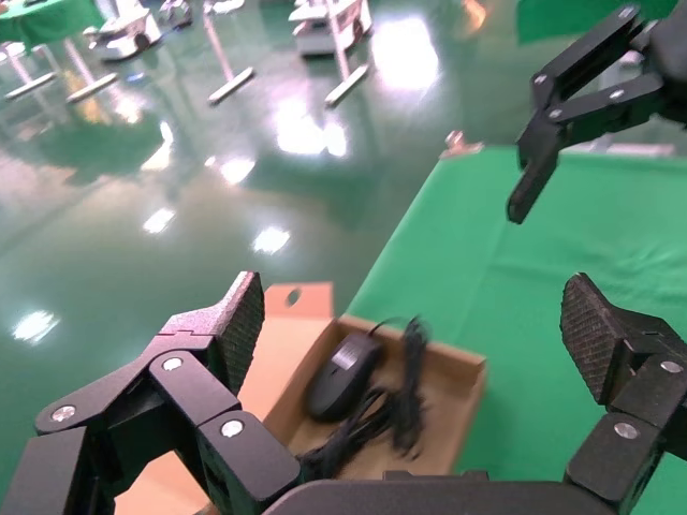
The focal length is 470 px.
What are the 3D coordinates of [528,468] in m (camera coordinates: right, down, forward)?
(0.171, 0.195, 0.413)

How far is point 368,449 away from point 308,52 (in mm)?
3351

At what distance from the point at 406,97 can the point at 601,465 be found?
8.337 feet

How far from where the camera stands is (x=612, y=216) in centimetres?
61.1

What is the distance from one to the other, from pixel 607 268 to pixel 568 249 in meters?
0.055

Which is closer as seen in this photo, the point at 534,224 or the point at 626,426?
the point at 626,426

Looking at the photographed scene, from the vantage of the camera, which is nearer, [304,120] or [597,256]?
[597,256]

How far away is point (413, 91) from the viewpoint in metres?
2.465

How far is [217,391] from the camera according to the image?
99 millimetres

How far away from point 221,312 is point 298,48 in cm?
360.4

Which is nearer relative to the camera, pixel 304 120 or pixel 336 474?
pixel 336 474

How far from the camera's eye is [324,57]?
3.210 meters

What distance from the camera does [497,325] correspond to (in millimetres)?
531

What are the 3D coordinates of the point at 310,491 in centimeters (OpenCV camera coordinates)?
(-0.5, 3.6, 7.1)

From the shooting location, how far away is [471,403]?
1.467 feet

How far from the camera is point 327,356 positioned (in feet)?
1.724

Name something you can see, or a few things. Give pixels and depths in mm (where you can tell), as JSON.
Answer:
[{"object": "bundled power cord", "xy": [407, 391]}, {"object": "black mouse", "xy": [340, 373], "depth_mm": 497}]

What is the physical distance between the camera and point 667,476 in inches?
14.84
